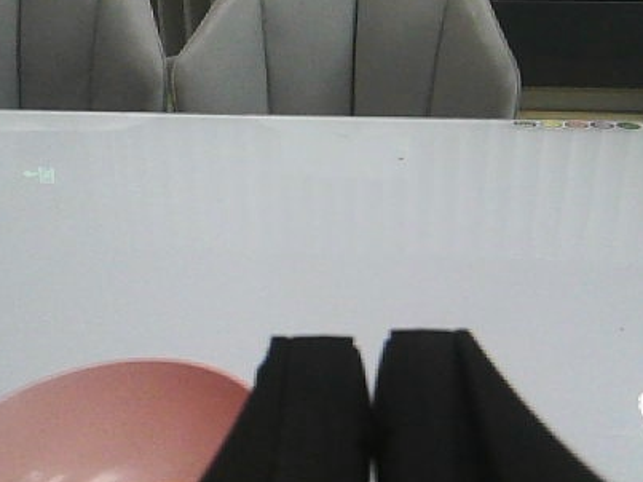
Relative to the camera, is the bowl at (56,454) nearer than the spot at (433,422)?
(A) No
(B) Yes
A
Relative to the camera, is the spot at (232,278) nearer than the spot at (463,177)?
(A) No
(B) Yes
B
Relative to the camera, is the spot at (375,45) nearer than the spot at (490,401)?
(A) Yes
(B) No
B
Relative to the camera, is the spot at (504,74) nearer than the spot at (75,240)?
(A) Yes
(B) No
B
